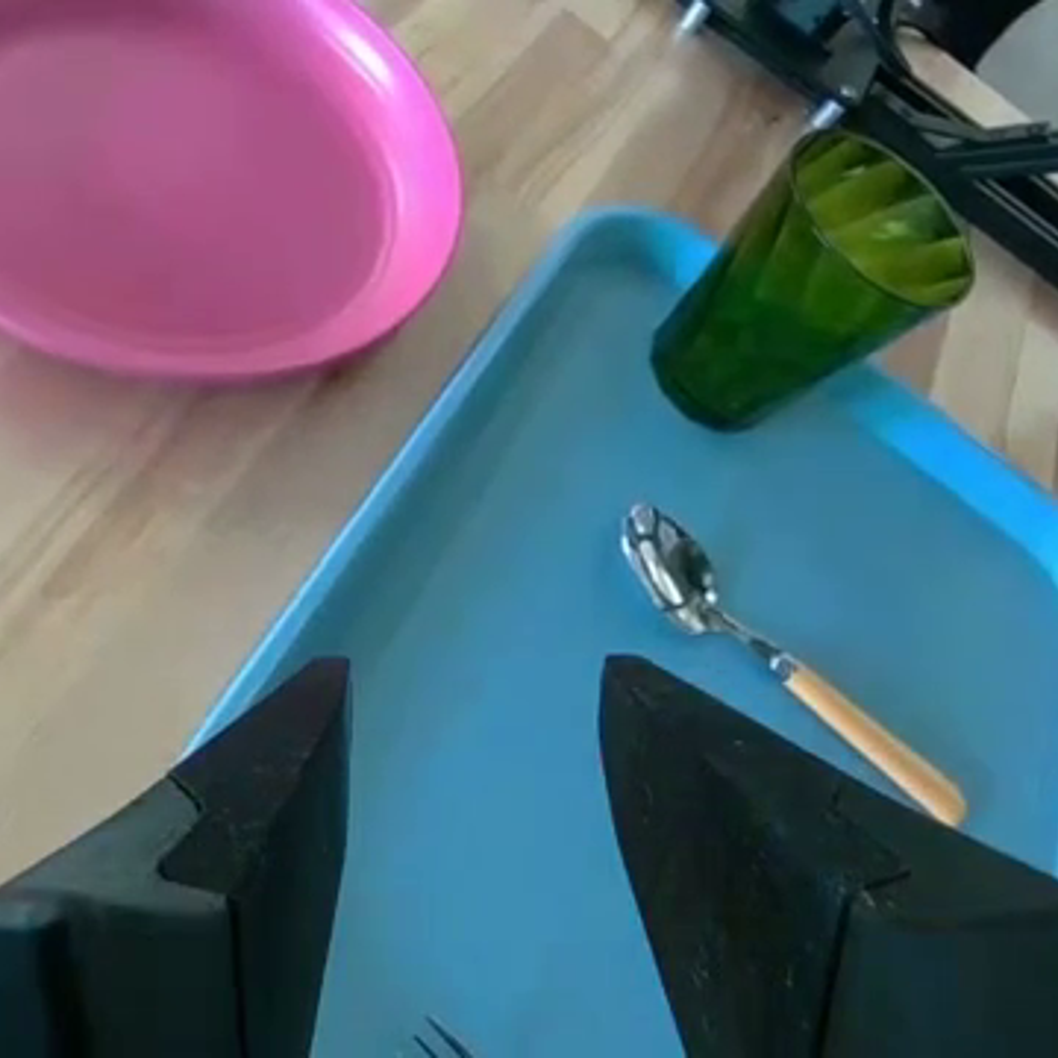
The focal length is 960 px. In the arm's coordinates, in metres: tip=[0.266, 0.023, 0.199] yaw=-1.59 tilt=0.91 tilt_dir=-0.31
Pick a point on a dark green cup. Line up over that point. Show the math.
Dark green cup: at (841, 265)
Going straight down, the gripper lands at: (191, 928)
Gap right in the picture ≈ 0.202 m
Gap up in the picture ≈ 0.230 m
Picture right, in the arm's axes = (cos(yaw), sin(yaw)) = (cos(-1.59), sin(-1.59)) = (-0.019, -1.000)
Picture up, in the arm's axes = (-sin(yaw), cos(yaw)) = (1.000, -0.019)
Move = gap right * picture right + gap up * picture up = 0.202 * (-0.019, -1.000) + 0.230 * (1.000, -0.019) = (0.226, -0.206) m
Goal = tip + move = (0.266, 0.023) + (0.226, -0.206) = (0.492, -0.183) m
Distance to move = sqrt(0.226^2 + (-0.206)^2) = 0.306 m
Lined up to begin with (within 0.02 m)? 0.306 >= 0.02, so no
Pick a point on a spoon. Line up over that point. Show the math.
Spoon: at (665, 553)
Going straight down, the gripper lands at: (191, 928)
Gap right in the picture ≈ 0.177 m
Gap up in the picture ≈ 0.151 m
Picture right, in the arm's axes = (cos(yaw), sin(yaw)) = (cos(-1.59), sin(-1.59)) = (-0.019, -1.000)
Picture up, in the arm's axes = (-sin(yaw), cos(yaw)) = (1.000, -0.019)
Move = gap right * picture right + gap up * picture up = 0.177 * (-0.019, -1.000) + 0.151 * (1.000, -0.019) = (0.148, -0.180) m
Goal = tip + move = (0.266, 0.023) + (0.148, -0.180) = (0.414, -0.157) m
Distance to move = sqrt(0.148^2 + (-0.180)^2) = 0.233 m
Lined up to begin with (within 0.02 m)? 0.233 >= 0.02, so no
